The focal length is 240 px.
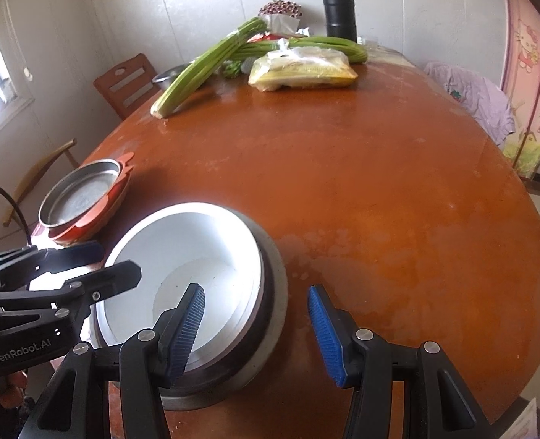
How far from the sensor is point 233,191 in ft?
0.811

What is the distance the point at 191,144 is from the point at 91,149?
1.117 m

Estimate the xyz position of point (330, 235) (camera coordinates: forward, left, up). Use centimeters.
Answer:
(19.7, -5.2, -1.3)

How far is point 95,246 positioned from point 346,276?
0.659ft

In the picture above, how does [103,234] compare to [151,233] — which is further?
[103,234]

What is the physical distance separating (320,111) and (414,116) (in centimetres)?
16.7

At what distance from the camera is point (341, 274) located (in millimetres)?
173

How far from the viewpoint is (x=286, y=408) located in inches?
4.53

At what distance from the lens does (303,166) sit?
0.850 feet

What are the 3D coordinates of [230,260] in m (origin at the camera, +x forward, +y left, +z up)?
(0.163, 0.027, -0.029)

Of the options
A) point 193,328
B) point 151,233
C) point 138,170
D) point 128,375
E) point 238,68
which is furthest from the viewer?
point 238,68

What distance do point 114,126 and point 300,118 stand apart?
1.323 metres

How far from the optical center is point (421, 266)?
16.4 cm

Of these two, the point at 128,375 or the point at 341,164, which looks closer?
the point at 128,375

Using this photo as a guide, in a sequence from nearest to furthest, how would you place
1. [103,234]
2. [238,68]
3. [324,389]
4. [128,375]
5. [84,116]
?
[128,375] → [324,389] → [103,234] → [238,68] → [84,116]

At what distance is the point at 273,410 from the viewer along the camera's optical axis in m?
0.115

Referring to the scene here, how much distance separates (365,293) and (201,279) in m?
0.122

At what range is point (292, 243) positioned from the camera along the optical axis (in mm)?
197

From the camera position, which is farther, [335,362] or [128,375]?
[335,362]

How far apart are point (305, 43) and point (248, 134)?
0.389 m

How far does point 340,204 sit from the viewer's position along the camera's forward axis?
0.217m

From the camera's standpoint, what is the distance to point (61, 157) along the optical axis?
76.4 cm

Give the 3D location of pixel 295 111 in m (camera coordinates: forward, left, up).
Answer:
(0.353, -0.043, 0.175)
